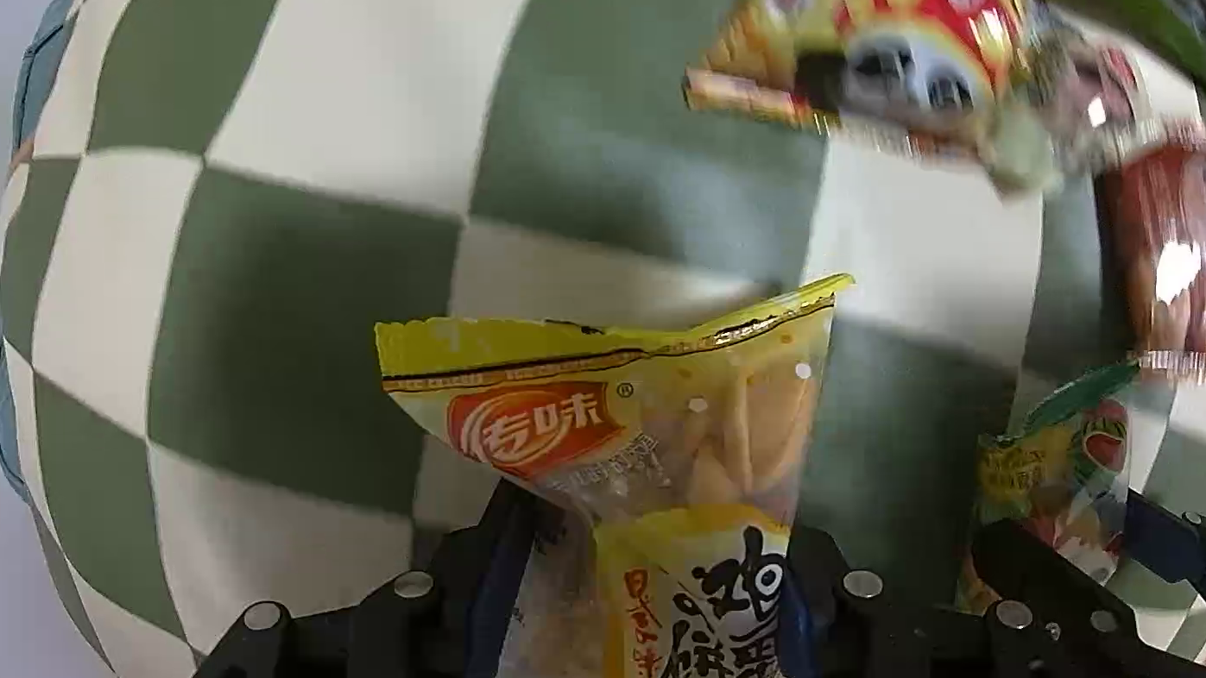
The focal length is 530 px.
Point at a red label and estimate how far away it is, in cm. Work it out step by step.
Position in the image: (521, 430)
Edges: (525, 385), (542, 471)
Span in pixels = √((542 − 525)² + (471 − 385)²) = 88 px
True span ≈ 1.4 cm
Depth = focal length × true span ÷ span in pixels = 530 × 1.4 ÷ 88 = 8.4 cm
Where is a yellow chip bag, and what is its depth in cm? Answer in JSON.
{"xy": [665, 442], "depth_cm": 8.3}
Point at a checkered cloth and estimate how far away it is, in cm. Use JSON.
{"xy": [382, 44], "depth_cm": 11.7}
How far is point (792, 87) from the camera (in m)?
0.117
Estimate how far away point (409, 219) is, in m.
0.119
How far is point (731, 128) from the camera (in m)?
0.121
